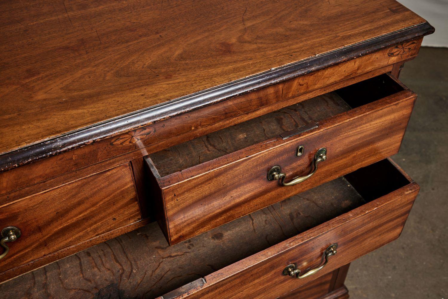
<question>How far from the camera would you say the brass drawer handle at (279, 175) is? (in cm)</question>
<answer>119.3 cm</answer>
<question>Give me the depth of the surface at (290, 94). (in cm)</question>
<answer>120.3 cm</answer>
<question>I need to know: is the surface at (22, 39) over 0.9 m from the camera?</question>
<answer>yes</answer>
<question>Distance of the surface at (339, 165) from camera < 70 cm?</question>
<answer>no</answer>
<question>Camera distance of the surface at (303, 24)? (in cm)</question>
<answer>124.9 cm</answer>
